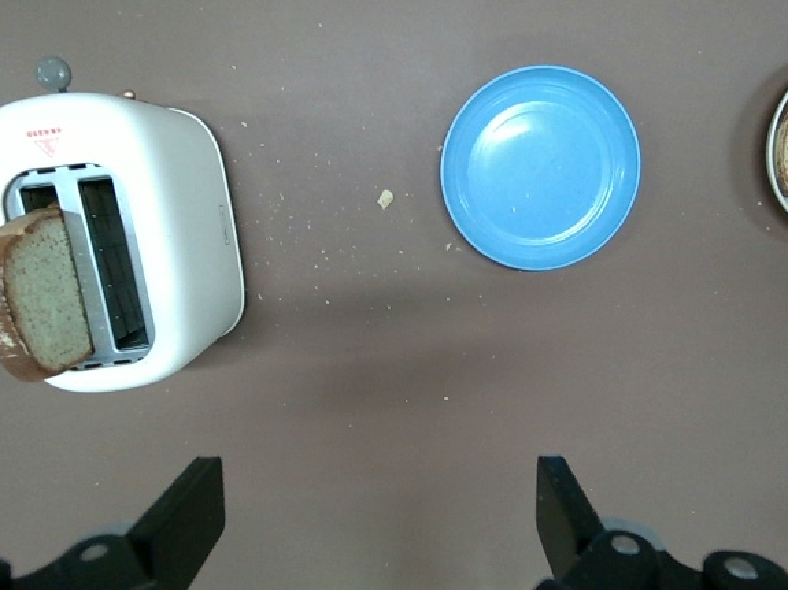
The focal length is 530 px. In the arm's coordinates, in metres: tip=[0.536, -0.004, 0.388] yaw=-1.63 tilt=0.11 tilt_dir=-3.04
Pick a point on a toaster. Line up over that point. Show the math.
Toaster: pixel (132, 169)
Spot straight below the gripper: (398, 252)
Gap right in the image ≈ -0.185 m
Gap up in the image ≈ 0.093 m
Image right, in the arm's axes = (cos(yaw), sin(yaw)) = (cos(-1.63), sin(-1.63)) = (-0.059, -0.998)
Image up, in the arm's axes = (-sin(yaw), cos(yaw)) = (0.998, -0.059)
Move = gap right × image right + gap up × image up = -0.185 × (-0.059, -0.998) + 0.093 × (0.998, -0.059) = (0.104, 0.179) m
New position = tip + move = (0.536, -0.004) + (0.104, 0.179) = (0.640, 0.175) m
Length of the move = √(0.104² + 0.179²) = 0.207 m
Lined up already (within 0.02 m)? 0.207 ≥ 0.02, so no
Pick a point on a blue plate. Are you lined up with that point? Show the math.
Blue plate: pixel (540, 152)
Spot straight below the gripper: (398, 252)
Gap right in the image ≈ 0.145 m
Gap up in the image ≈ 0.099 m
Image right, in the arm's axes = (cos(yaw), sin(yaw)) = (cos(-1.63), sin(-1.63)) = (-0.059, -0.998)
Image up, in the arm's axes = (-sin(yaw), cos(yaw)) = (0.998, -0.059)
Move = gap right × image right + gap up × image up = 0.145 × (-0.059, -0.998) + 0.099 × (0.998, -0.059) = (0.090, -0.151) m
New position = tip + move = (0.536, -0.004) + (0.090, -0.151) = (0.626, -0.155) m
Length of the move = √(0.090² + (-0.151)²) = 0.176 m
Lined up (within 0.02 m)? 0.176 ≥ 0.02, so no
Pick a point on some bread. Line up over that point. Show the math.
Bread: pixel (25, 282)
Spot straight below the gripper: (398, 252)
Gap right in the image ≈ -0.234 m
Gap up in the image ≈ 0.024 m (measured parallel to the ground, though from here the point appears below the landing spot)
Image right, in the arm's axes = (cos(yaw), sin(yaw)) = (cos(-1.63), sin(-1.63)) = (-0.059, -0.998)
Image up, in the arm's axes = (-sin(yaw), cos(yaw)) = (0.998, -0.059)
Move = gap right × image right + gap up × image up = -0.234 × (-0.059, -0.998) + 0.024 × (0.998, -0.059) = (0.038, 0.232) m
New position = tip + move = (0.536, -0.004) + (0.038, 0.232) = (0.574, 0.228) m
Length of the move = √(0.038² + 0.232²) = 0.235 m
Lined up already (within 0.02 m)? 0.235 ≥ 0.02, so no
